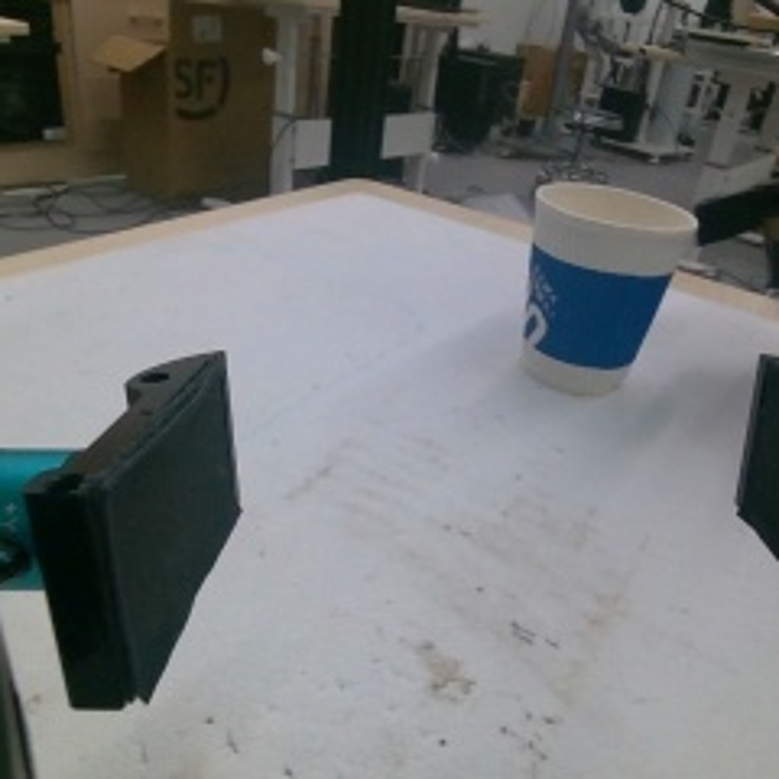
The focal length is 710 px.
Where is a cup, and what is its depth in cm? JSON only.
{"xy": [615, 245], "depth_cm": 31.6}
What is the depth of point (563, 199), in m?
0.36
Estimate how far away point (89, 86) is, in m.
2.47
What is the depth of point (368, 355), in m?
0.37
